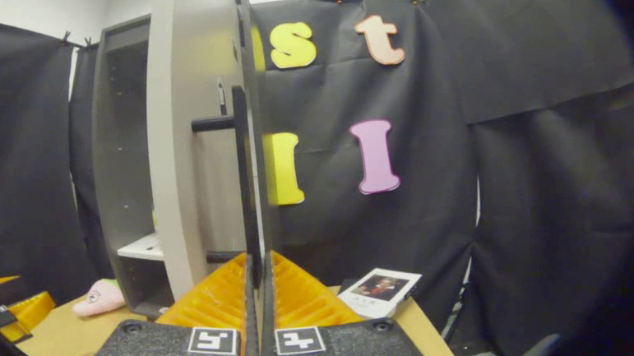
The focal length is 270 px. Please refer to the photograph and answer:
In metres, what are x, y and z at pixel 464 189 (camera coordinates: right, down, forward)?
(0.628, 0.069, 0.986)

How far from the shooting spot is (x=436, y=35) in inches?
37.44

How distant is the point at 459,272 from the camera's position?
1.029 meters

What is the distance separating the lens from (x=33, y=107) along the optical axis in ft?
1.913

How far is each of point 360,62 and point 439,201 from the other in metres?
0.706

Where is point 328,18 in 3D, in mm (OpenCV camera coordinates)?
(96, -798, 977)

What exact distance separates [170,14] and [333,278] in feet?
3.580

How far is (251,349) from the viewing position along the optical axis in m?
0.067

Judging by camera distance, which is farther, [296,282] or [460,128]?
[460,128]

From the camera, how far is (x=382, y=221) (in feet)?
3.287

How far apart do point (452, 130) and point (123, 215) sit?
118.6cm

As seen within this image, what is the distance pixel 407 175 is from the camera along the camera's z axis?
3.251ft

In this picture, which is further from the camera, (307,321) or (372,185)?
(372,185)

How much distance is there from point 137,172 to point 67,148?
748 millimetres

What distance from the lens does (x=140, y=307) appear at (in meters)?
0.492

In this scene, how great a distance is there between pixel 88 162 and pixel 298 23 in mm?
1228

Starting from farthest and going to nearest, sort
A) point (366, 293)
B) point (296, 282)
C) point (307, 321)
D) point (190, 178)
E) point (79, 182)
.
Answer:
point (79, 182)
point (366, 293)
point (190, 178)
point (296, 282)
point (307, 321)

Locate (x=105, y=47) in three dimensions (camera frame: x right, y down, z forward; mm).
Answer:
(-504, -366, 408)

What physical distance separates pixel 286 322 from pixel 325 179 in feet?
2.975

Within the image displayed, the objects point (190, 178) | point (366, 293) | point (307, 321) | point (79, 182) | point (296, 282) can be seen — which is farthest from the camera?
point (79, 182)

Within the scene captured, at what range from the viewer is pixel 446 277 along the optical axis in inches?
40.63

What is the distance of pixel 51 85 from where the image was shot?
673mm

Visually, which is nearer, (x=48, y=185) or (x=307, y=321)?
(x=307, y=321)
